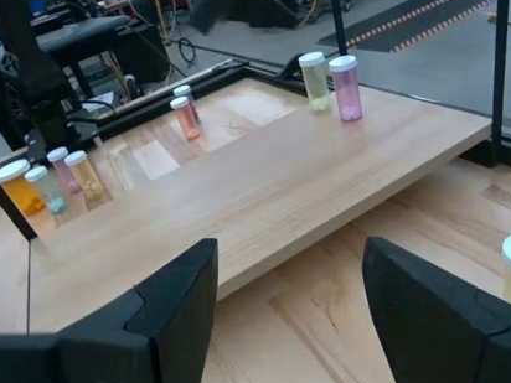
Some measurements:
Query: After turning this image 90 degrees to the right, is the pink medicine bottle at (x=341, y=65) in the bottom or top half?
Result: bottom
Query: As the wrist camera sees it, which direction, left or right, brings the gripper toward contact with the pink medicine bottle at (x=341, y=65)?
Result: right
